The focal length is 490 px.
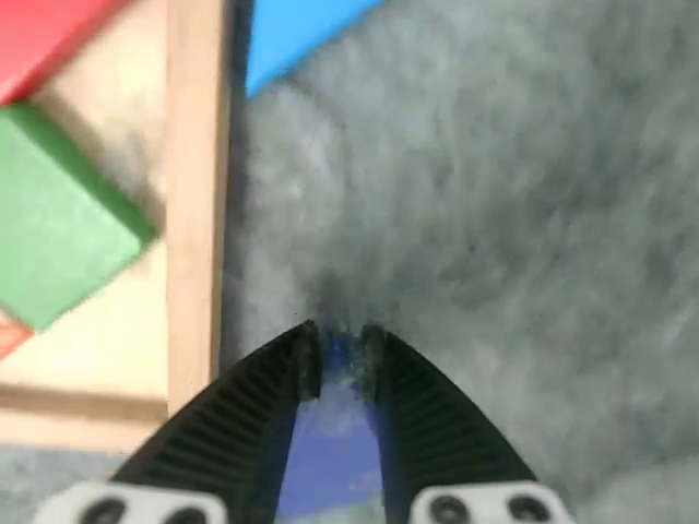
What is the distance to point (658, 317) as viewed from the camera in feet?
0.38

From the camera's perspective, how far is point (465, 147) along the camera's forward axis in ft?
0.34

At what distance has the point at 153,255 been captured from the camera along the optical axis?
0.11 meters

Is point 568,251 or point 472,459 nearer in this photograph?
point 472,459

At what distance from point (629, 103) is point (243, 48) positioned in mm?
77

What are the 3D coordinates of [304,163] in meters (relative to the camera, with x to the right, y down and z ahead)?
(-0.008, -0.020, 0.105)

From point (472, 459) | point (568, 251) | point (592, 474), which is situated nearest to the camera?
point (472, 459)

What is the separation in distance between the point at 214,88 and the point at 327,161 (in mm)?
26

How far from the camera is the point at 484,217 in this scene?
0.359 ft

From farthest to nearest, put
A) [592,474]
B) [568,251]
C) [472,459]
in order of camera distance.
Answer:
[592,474] → [568,251] → [472,459]

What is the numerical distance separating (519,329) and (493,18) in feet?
0.23

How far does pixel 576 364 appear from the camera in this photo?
4.83 inches

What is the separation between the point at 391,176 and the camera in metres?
0.11

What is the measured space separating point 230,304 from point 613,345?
92mm

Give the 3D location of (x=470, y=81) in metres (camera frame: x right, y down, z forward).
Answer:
(0.025, -0.035, 0.099)

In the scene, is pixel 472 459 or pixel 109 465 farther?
pixel 109 465

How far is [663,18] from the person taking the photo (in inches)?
3.69

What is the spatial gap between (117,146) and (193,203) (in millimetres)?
21

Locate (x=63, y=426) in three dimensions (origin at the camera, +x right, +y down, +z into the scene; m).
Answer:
(-0.068, 0.042, 0.121)

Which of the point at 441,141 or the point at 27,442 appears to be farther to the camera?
the point at 27,442

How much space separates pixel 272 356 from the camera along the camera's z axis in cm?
10.9

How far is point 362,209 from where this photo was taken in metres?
0.11
